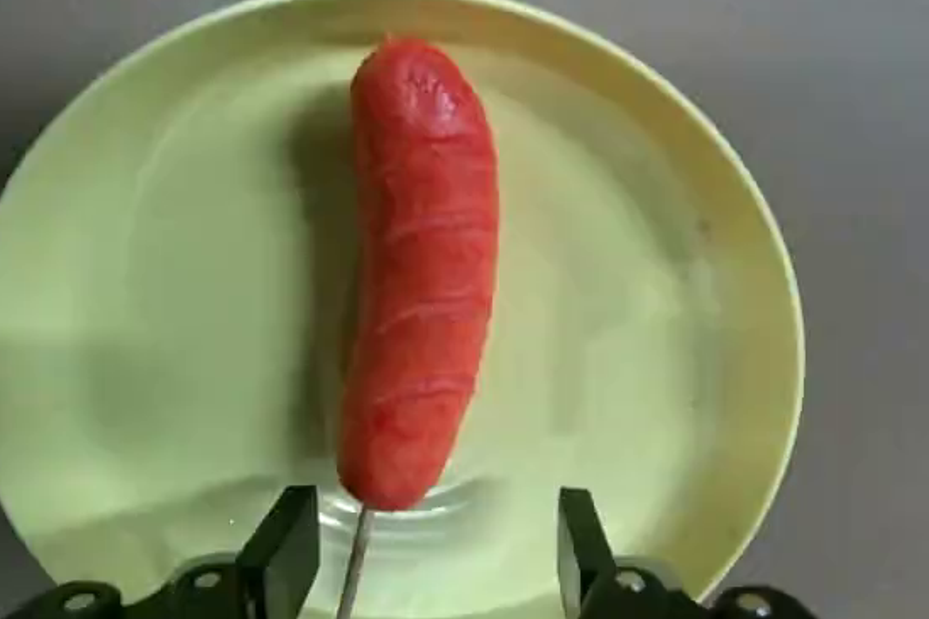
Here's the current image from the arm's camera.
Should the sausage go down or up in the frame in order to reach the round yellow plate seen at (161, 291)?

down

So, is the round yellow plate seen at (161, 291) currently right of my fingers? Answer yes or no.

No.

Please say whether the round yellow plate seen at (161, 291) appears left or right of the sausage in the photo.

left

